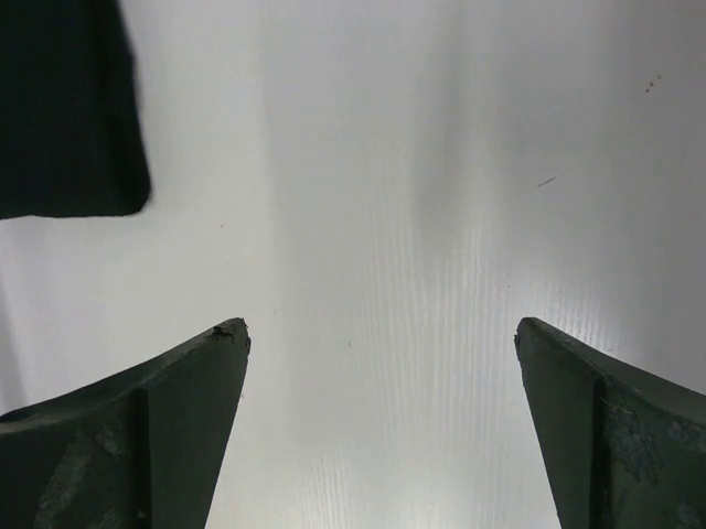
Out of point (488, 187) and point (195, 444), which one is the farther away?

point (488, 187)

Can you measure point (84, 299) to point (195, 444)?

0.419m

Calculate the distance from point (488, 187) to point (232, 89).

0.187m

